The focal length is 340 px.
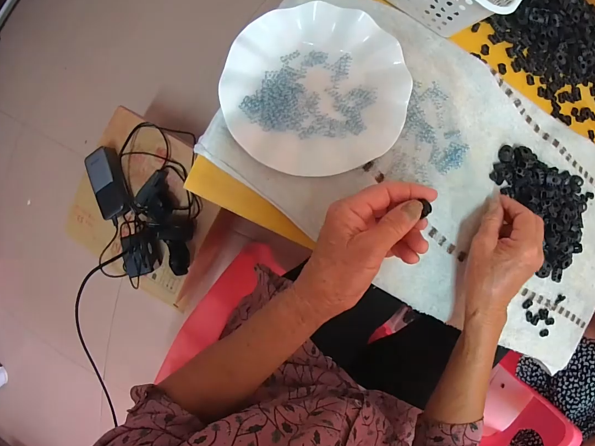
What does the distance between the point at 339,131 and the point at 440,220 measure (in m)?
0.147

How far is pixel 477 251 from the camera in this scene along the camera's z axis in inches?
11.76

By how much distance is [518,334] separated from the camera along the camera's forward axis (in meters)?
0.359

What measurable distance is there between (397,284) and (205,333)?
0.232 meters

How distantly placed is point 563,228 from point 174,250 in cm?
61.8

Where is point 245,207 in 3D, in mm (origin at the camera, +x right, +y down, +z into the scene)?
(-53, -16, 338)

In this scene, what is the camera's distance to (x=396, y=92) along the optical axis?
1.039 ft

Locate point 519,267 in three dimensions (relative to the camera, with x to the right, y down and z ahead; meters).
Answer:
(0.208, 0.038, 0.267)

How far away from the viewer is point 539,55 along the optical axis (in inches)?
13.11

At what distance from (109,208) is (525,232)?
63.3 centimetres

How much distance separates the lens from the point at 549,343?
0.361 m

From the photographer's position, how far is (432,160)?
13.40 inches

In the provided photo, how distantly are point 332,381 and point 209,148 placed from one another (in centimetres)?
31.2

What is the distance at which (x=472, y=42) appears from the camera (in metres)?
0.336

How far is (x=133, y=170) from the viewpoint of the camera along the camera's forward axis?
0.597m

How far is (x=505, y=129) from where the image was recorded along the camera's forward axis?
33.9 centimetres

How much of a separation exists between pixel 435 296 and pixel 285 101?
268 millimetres

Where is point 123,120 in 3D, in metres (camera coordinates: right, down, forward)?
(-0.365, -0.214, 0.600)
